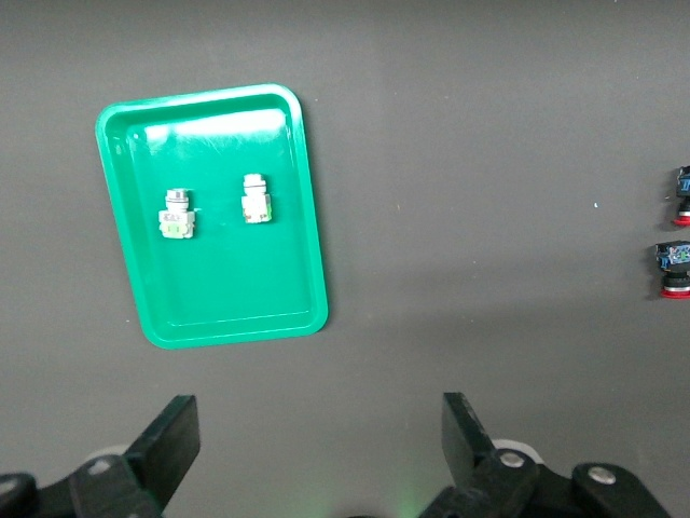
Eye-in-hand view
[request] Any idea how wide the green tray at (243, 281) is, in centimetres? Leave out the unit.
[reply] 26.2
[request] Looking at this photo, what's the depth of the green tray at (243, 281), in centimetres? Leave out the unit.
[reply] 59.2
